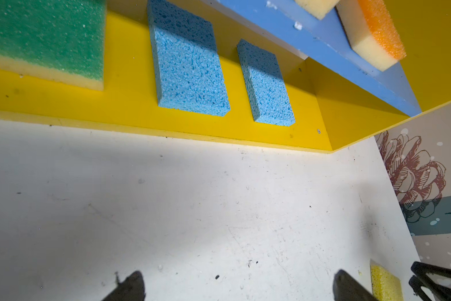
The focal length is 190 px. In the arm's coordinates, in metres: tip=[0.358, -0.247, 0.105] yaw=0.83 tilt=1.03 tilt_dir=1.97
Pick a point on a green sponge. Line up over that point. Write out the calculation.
Green sponge: at (38, 39)
Going straight down, the gripper lands at: (172, 273)
Gap right in the image ~ -0.121 m
Gap up in the image ~ 0.137 m
Image right, in the arm's axes = (cos(yaw), sin(yaw)) = (cos(0.83), sin(0.83)) = (0.675, 0.738)
Image up, in the arm's axes = (-sin(yaw), cos(yaw)) = (-0.738, 0.675)
Move = gap right * image right + gap up * image up = -0.121 * (0.675, 0.738) + 0.137 * (-0.738, 0.675) = (-0.183, 0.003) m
Goal = tip + move = (0.358, -0.247) + (-0.183, 0.003) = (0.175, -0.244) m
Distance to move = sqrt((-0.183)**2 + 0.003**2) = 0.183 m
Lined up before the move (within 0.02 m)? 0.183 >= 0.02, so no
